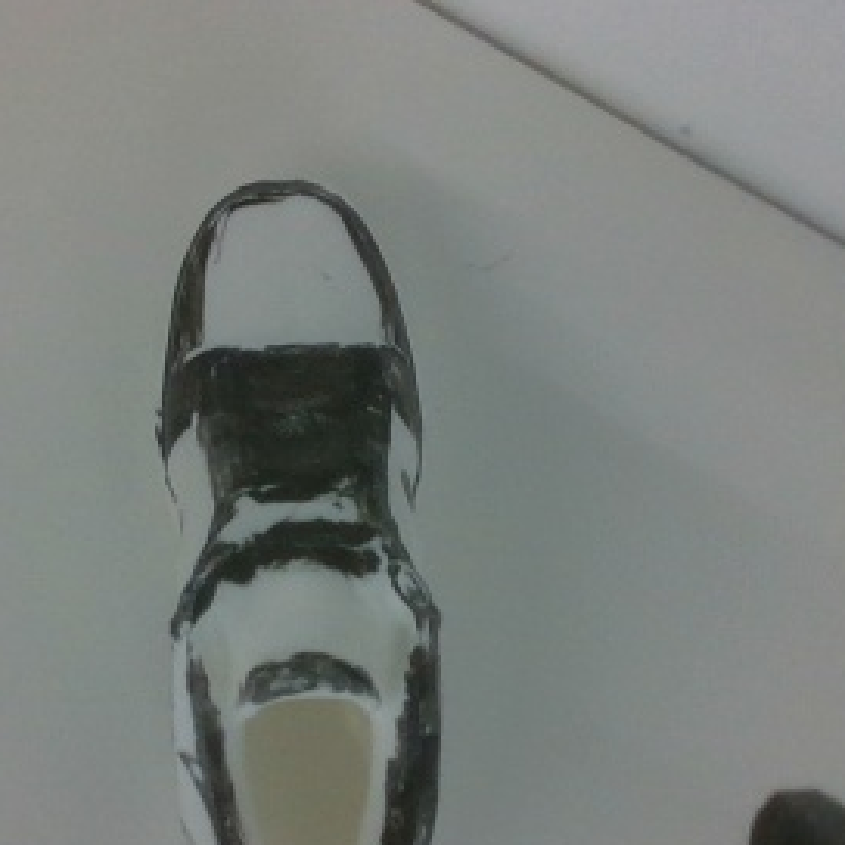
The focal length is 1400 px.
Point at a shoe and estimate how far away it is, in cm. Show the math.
Location: (306, 625)
Endpoints: (180, 596), (422, 584)
Size in pixels = sqrt((422 - 180)^2 + (596 - 584)^2) = 242 px
Actual size: about 4.2 cm
Depth = focal length * actual size / size in pixels = 1400 * 4.2 / 242 = 24.3 cm
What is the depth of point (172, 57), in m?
0.35
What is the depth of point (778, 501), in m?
0.33
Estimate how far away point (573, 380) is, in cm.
33.6
